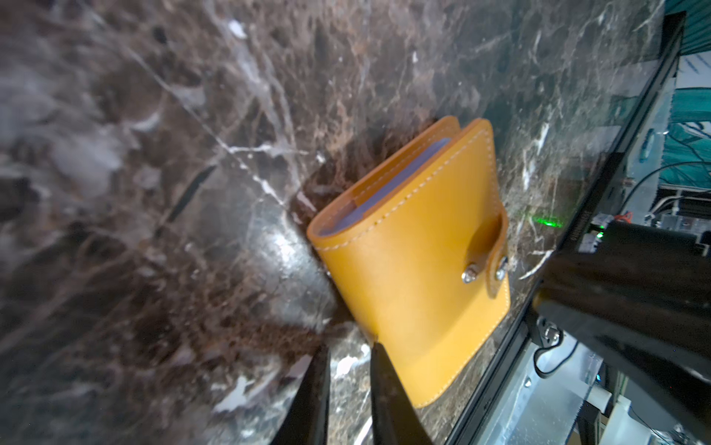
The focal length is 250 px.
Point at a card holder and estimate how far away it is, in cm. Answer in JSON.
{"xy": [418, 223], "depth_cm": 8.4}
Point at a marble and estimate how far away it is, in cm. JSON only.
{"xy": [191, 121], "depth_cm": 6.1}
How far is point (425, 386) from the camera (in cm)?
11.4
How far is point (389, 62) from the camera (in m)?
0.088
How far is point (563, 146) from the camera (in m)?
0.187
